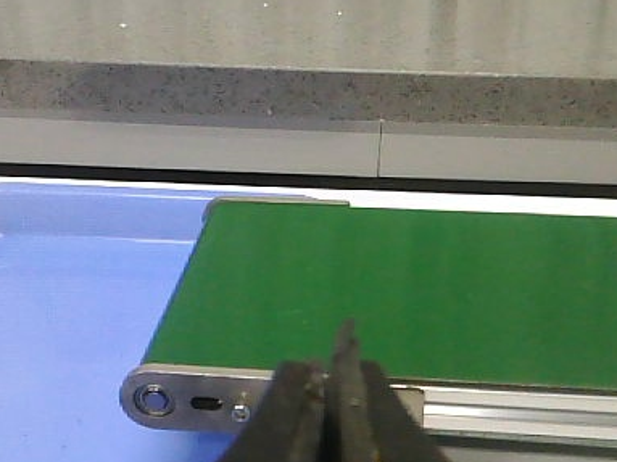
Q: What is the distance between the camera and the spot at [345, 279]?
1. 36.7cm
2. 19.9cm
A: 1
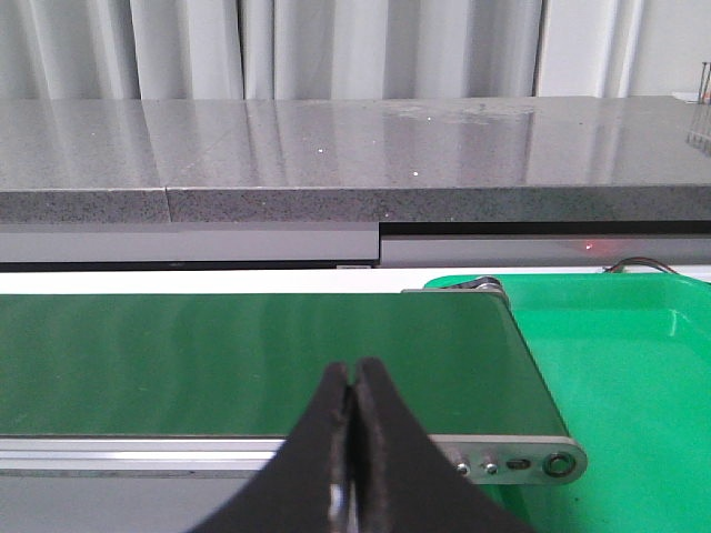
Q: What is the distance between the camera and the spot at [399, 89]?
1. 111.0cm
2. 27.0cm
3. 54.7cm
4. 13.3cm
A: 1
